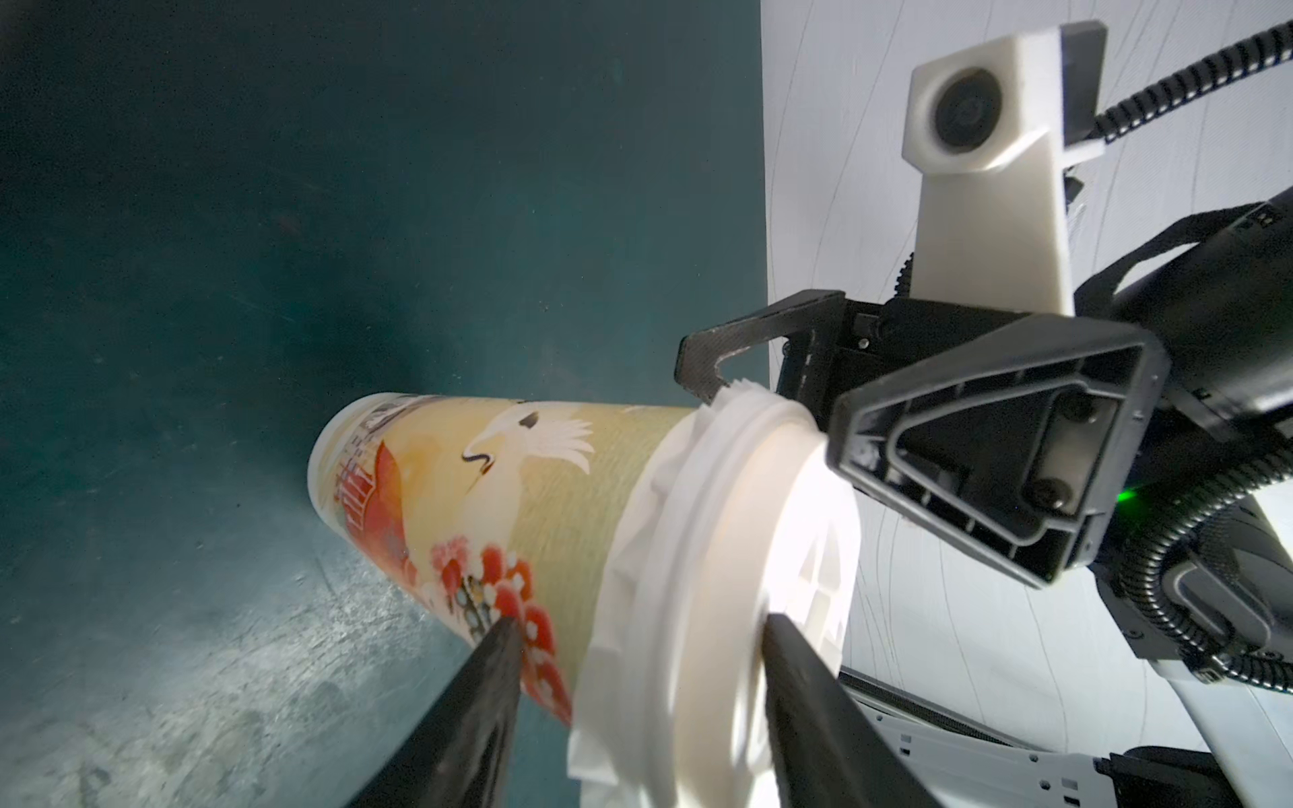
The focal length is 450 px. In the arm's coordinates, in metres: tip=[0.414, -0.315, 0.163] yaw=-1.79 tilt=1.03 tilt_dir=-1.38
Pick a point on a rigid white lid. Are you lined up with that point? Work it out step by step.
Rigid white lid: at (741, 532)
Where the gripper would land if lowered vertically: (347, 516)
Offset right in the image: about -0.001 m
Offset up in the image: about 0.028 m (as if seen from straight overhead; perspective puts the point's pixel below the landing spot)
Image right, in the arm's axes = (cos(yaw), sin(yaw)) = (cos(-1.79), sin(-1.79)) = (-0.217, -0.976)
Image up, in the arm's axes = (-sin(yaw), cos(yaw)) = (0.976, -0.217)
Move = offset right * image right + offset up * image up = -0.001 * (-0.217, -0.976) + 0.028 * (0.976, -0.217) = (0.028, -0.005) m
New position = tip + move = (0.414, -0.315) + (0.028, -0.005) = (0.442, -0.320) m
Distance to move = sqrt(0.028^2 + (-0.005)^2) = 0.028 m
Lined up (within 0.02 m)? 0.028 >= 0.02, so no
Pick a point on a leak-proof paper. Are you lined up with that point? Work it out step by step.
Leak-proof paper: at (615, 615)
Where the gripper would land if lowered vertically: (347, 516)
Offset right in the image: about -0.015 m (as if seen from straight overhead; perspective puts the point's pixel right of the landing spot)
Offset up in the image: about 0.016 m (as if seen from straight overhead; perspective puts the point's pixel below the landing spot)
Image right, in the arm's axes = (cos(yaw), sin(yaw)) = (cos(-1.79), sin(-1.79)) = (-0.217, -0.976)
Image up, in the arm's axes = (-sin(yaw), cos(yaw)) = (0.976, -0.217)
Move = offset right * image right + offset up * image up = -0.015 * (-0.217, -0.976) + 0.016 * (0.976, -0.217) = (0.019, 0.011) m
New position = tip + move = (0.414, -0.315) + (0.019, 0.011) = (0.433, -0.304) m
Distance to move = sqrt(0.019^2 + 0.011^2) = 0.022 m
Lined up (within 0.02 m)? 0.022 >= 0.02, so no
